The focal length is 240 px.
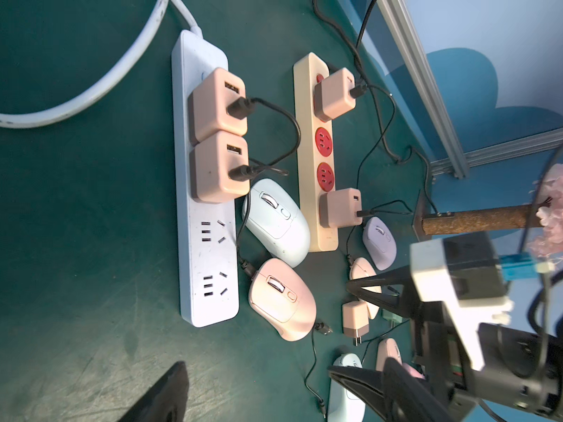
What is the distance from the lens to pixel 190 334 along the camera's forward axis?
20.0 centimetres

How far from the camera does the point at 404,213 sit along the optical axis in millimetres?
565

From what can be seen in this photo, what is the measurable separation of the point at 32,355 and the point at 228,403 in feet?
0.509

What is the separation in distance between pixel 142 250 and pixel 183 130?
0.309 feet

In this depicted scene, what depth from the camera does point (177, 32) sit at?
9.01 inches

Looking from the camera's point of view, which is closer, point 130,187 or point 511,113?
point 130,187

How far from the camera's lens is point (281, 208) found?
247 millimetres

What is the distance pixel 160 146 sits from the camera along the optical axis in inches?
8.03

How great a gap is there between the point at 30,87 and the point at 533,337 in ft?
1.361

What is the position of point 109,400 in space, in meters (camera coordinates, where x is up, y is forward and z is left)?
(-0.123, 0.157, 0.120)

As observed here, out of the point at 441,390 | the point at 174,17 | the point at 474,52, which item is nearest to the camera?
the point at 441,390

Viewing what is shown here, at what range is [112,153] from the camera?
0.180 metres

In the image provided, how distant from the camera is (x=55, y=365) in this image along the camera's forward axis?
143mm

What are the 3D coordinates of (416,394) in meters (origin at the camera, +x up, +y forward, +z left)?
(-0.052, 0.068, -0.041)

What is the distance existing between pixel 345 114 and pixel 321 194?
198 mm

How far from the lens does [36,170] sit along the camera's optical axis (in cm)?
15.1

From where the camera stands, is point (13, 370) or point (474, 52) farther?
point (474, 52)

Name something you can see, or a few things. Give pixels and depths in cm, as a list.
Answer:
- purple mouse (380, 238): 41.5 cm
- cream strip (304, 164): 31.3 cm
